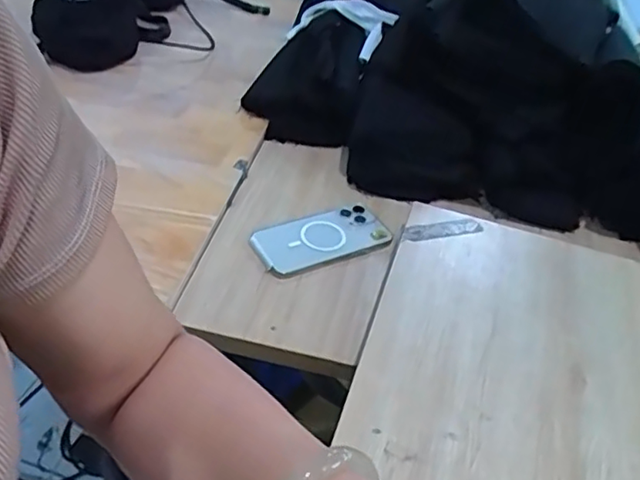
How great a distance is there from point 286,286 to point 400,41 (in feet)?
1.42

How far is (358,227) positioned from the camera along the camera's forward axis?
73.0 cm

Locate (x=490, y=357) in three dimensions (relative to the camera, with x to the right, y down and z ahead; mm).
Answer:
(156, 108, 555)

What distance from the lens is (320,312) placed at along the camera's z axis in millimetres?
625

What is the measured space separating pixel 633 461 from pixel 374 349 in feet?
0.74

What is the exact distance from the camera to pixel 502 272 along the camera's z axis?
649mm

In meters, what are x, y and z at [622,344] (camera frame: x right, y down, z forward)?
(0.294, 0.101, 0.585)

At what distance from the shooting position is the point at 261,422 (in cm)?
30.4

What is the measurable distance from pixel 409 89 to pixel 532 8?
191 mm

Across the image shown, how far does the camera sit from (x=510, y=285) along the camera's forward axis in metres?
0.63

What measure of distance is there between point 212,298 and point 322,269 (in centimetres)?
12.7

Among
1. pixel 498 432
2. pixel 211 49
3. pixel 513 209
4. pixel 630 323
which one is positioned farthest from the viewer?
pixel 211 49

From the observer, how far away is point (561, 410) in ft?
1.69

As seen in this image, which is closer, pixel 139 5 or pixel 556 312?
pixel 556 312

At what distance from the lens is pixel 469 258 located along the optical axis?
2.175 ft

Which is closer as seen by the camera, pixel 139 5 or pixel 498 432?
pixel 498 432

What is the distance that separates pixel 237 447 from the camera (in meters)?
0.29

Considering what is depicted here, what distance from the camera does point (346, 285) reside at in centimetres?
66.6

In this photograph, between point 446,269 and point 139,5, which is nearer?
point 446,269

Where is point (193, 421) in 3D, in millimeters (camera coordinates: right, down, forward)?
(-65, 94, 313)

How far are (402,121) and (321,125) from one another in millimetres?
116

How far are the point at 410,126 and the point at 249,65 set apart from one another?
14.03 inches

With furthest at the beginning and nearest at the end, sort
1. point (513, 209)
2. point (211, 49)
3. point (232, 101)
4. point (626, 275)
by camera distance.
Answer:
point (211, 49)
point (232, 101)
point (513, 209)
point (626, 275)
